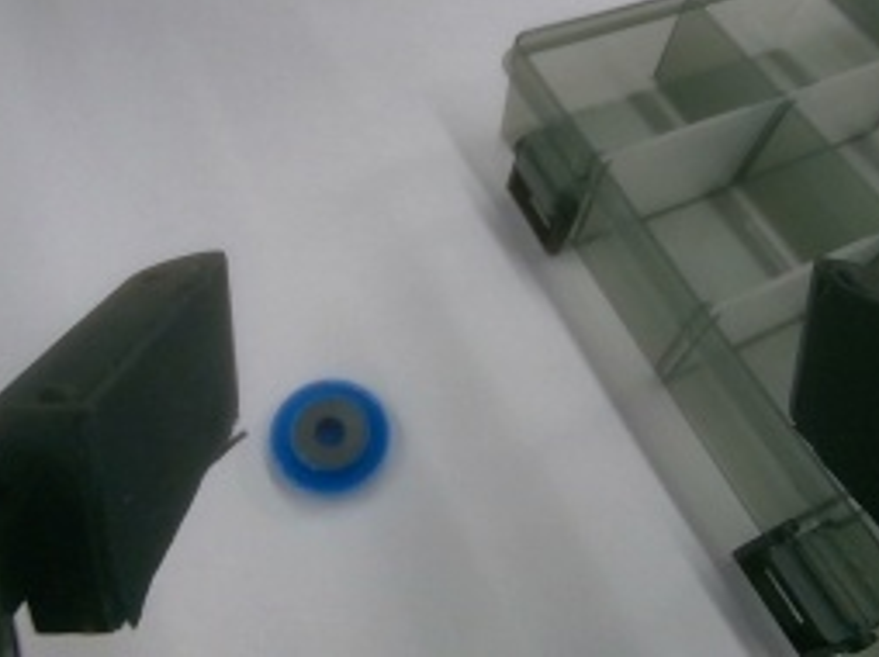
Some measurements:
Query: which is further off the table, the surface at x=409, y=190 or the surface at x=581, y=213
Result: The surface at x=581, y=213.
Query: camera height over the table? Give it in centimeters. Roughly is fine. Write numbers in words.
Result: Nineteen centimetres.
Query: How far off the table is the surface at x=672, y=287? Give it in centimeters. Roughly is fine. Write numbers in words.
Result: Four centimetres.
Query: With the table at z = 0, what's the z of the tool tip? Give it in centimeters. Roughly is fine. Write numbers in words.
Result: Nine centimetres.
